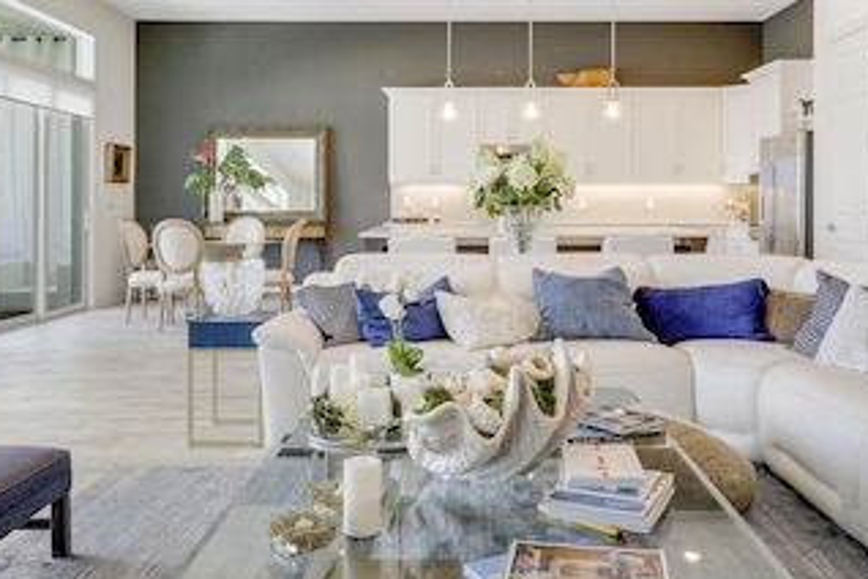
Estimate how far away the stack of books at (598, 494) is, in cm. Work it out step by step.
Edges: (543, 496), (673, 496)
Actual size ≈ 28.7 cm
Apparent size = 673 - 543 = 130 px
Focal length ≈ 870 px
Distance = focal length · actual size / apparent size = 870 · 28.7 / 130 = 192.1 cm
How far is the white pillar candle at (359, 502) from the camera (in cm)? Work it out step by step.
Edges: (362, 455), (362, 539)
Actual size ≈ 17.8 cm
Apparent size = 539 - 455 = 84 px
Distance = focal length · actual size / apparent size = 870 · 17.8 / 84 = 184.4 cm
